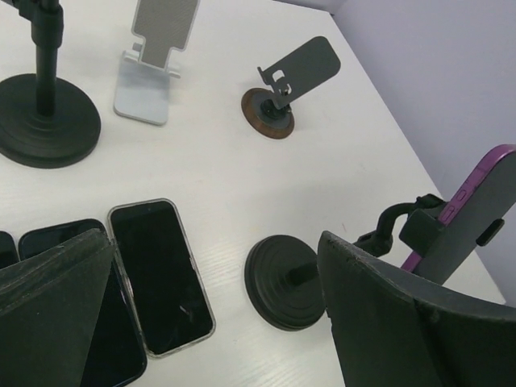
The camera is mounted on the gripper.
toward the purple-edged phone, the camera-relative depth direction for the dark stand located at (39, 113): closer
If the robot picked up the phone stand located at (310, 64), it would carry it to the dark stand located at (39, 113) by moving it to the left in the frame.
The purple-edged phone, compared to the dark stand located at (39, 113), appears on the right side in the image.
With the purple-edged phone as reference, camera depth of the phone stand located at (310, 64): farther.
Along the image's vertical axis, the phone stand located at (310, 64) is displaced from the purple-edged phone in this direction: up.
